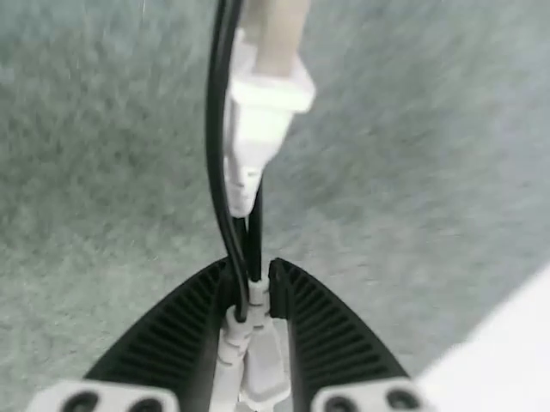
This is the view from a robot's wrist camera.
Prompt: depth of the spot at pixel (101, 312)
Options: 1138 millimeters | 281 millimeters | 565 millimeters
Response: 281 millimeters

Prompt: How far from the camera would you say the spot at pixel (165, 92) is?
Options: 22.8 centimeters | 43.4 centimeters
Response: 22.8 centimeters

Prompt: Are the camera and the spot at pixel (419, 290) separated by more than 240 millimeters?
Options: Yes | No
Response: Yes

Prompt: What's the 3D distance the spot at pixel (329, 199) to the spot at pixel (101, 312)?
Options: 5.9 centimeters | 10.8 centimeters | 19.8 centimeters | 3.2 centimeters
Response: 19.8 centimeters

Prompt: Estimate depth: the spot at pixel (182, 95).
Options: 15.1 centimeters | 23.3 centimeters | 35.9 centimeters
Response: 23.3 centimeters

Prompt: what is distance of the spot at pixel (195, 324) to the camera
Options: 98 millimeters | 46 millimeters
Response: 98 millimeters

